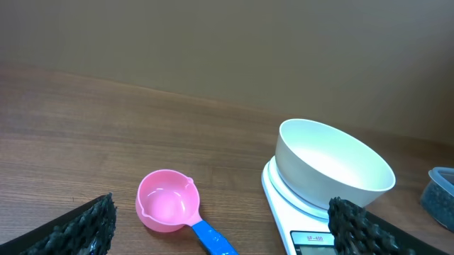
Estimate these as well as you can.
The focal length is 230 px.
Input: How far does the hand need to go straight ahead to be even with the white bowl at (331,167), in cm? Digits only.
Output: 25.3
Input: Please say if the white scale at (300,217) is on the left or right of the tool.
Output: right
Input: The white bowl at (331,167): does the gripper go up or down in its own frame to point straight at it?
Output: down
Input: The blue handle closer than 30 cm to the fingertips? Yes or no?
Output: Yes.
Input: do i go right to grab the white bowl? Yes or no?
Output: Yes.
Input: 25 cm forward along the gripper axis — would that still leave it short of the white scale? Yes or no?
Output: No.
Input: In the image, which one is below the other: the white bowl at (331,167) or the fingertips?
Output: The fingertips.
